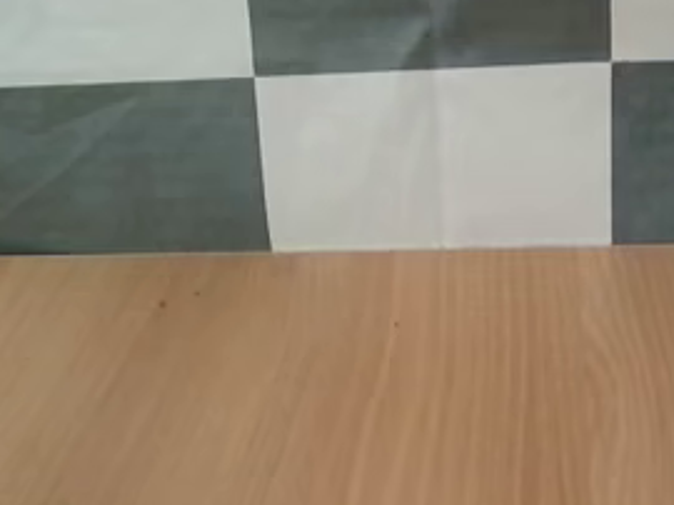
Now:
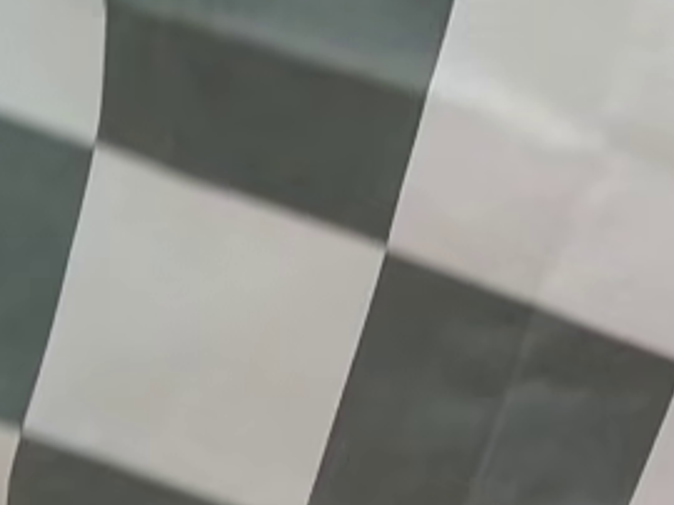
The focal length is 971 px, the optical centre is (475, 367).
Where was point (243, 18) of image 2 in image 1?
out of view
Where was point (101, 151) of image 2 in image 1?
out of view
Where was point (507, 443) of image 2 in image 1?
out of view
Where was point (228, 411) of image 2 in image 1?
out of view
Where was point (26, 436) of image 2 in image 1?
out of view
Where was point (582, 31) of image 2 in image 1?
out of view
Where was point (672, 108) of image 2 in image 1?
out of view
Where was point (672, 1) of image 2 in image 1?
out of view
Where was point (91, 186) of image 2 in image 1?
out of view
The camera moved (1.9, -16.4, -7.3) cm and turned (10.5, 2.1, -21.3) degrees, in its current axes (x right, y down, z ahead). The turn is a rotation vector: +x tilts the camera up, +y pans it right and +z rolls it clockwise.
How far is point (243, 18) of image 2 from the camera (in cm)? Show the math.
In image 1: out of view, so can't triangulate
Depth ~ 44.1 cm
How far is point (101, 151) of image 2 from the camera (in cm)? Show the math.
In image 1: out of view, so can't triangulate
Depth ~ 47.5 cm
